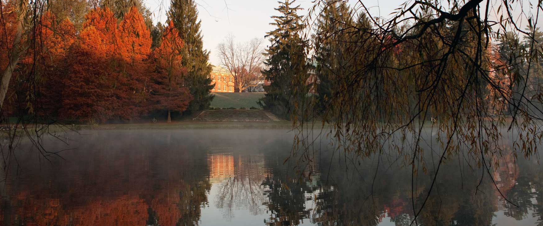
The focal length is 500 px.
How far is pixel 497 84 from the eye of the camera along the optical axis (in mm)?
3996

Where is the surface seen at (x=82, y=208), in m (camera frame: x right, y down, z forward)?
(-2.12, 1.07, 5.56)

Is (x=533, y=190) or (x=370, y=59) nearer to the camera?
(x=370, y=59)

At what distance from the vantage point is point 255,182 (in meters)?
7.71

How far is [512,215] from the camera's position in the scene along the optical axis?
5321mm

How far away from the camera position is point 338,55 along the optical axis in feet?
14.8

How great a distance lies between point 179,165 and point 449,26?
5749mm

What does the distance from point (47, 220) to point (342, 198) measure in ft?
11.0

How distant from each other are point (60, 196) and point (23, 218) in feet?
4.24

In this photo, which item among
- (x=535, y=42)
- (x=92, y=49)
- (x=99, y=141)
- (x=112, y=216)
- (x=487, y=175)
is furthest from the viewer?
(x=92, y=49)

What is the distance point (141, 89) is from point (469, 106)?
1248 inches

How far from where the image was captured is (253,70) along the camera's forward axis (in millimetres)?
63533

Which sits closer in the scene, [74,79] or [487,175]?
[487,175]

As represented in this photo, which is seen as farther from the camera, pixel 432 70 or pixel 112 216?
pixel 112 216

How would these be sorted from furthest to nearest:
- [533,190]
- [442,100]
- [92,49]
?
[92,49], [533,190], [442,100]

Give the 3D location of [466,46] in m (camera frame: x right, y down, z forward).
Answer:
(1.81, -0.62, 4.72)

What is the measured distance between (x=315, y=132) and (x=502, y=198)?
15.8m

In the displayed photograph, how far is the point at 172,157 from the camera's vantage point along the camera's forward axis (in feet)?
38.3

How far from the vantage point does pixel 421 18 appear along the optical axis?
400 cm

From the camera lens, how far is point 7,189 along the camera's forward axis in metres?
6.76

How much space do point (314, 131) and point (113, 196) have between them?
15.8 metres

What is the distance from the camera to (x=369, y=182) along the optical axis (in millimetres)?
7554

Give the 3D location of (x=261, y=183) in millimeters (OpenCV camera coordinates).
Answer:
(-151, 1067, 7535)
